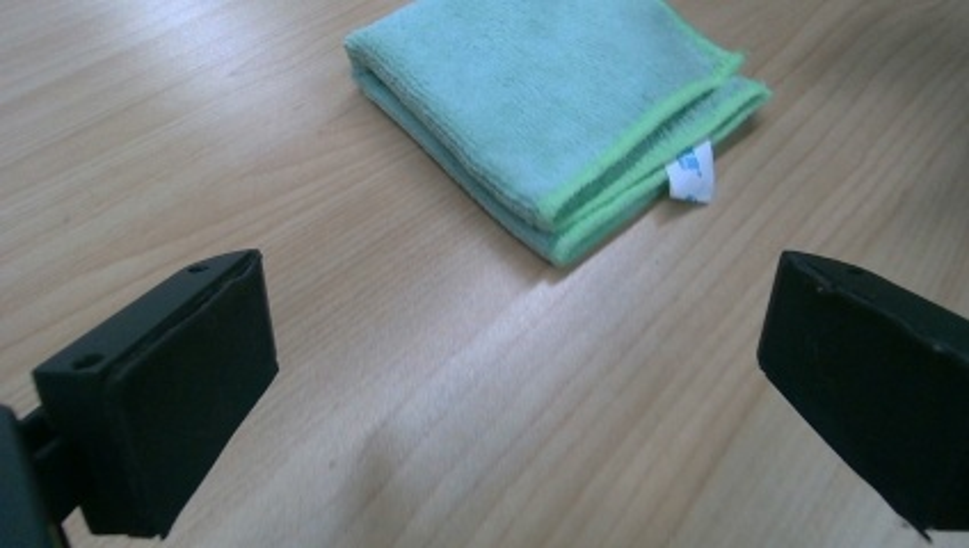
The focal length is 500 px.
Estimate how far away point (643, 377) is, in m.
0.15
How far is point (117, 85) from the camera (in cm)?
20.9
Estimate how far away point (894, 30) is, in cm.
23.9
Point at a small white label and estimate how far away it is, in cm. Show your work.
Position in the image: (691, 174)
Opposite edges: (690, 149), (690, 199)
Apparent span = 199 − 149 = 50 px
Real span ≈ 1.9 cm
Distance from the camera = focal length × real span / apparent span = 500 × 1.9 / 50 = 19.0 cm
